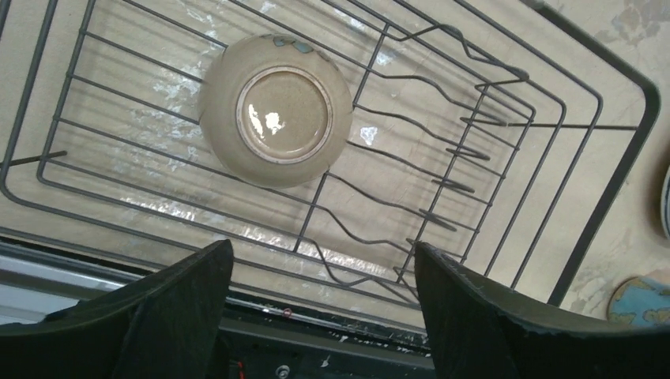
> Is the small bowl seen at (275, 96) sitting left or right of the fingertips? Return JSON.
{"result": "left"}
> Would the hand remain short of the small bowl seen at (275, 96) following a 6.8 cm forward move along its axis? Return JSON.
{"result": true}
